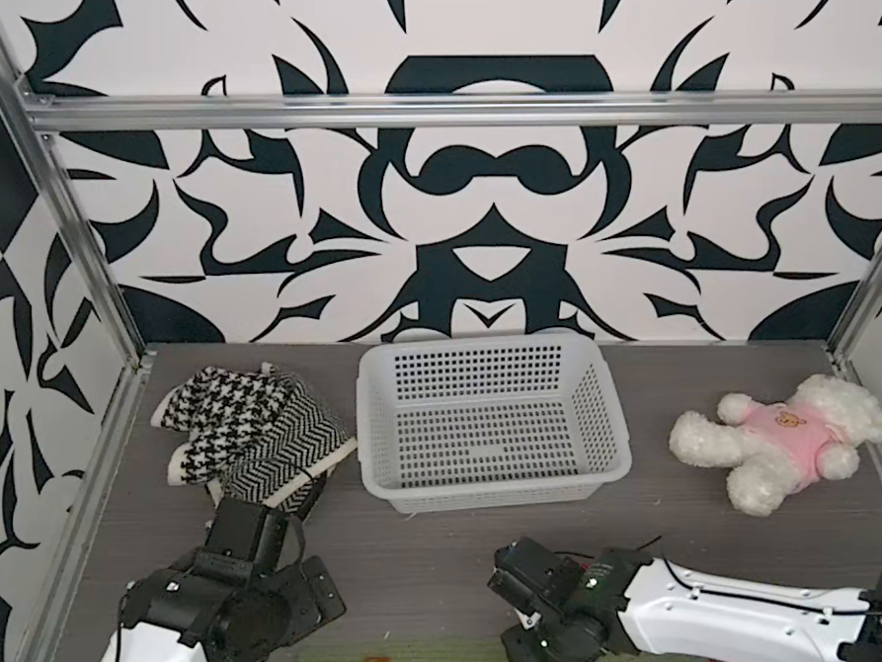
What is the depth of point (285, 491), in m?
0.99
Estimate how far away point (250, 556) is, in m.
0.63
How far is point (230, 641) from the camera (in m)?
0.57
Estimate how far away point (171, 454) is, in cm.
95.7
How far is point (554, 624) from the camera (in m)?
0.70
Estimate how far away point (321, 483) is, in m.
1.03
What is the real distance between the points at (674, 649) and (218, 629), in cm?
35.1
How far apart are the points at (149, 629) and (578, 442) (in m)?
0.69
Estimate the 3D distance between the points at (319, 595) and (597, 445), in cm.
46.2
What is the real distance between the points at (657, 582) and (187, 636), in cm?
35.9
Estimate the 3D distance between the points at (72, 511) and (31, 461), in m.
0.12
